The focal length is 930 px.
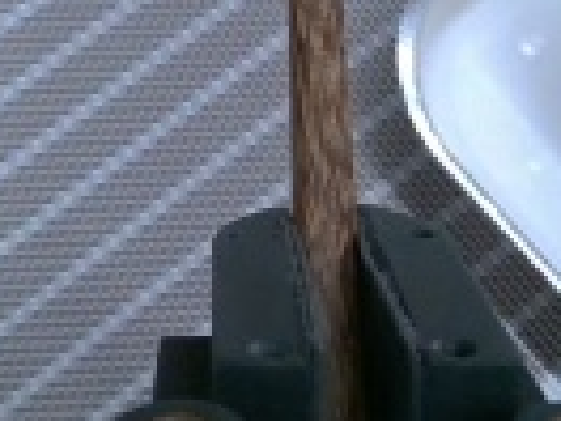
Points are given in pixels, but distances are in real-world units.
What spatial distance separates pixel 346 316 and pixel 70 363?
100 millimetres

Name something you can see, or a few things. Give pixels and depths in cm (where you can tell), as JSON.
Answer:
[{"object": "chopstick", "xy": [320, 44]}, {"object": "square dish", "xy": [533, 176], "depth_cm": 19.6}]

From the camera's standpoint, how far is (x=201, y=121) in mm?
193

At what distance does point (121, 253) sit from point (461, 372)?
0.120m

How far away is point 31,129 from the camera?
0.619ft

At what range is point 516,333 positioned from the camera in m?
0.190

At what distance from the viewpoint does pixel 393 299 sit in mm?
86

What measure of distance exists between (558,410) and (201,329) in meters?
0.116

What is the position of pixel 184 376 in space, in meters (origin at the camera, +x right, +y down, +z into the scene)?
(-0.009, 0.015, 0.085)

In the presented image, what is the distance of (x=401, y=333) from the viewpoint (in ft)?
0.264

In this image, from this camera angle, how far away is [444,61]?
19.8 cm

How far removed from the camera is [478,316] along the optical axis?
0.082 metres

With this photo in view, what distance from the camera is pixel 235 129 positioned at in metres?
0.193

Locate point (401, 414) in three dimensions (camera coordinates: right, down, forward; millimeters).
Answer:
(10, 17, 79)

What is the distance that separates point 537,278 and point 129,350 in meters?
0.085
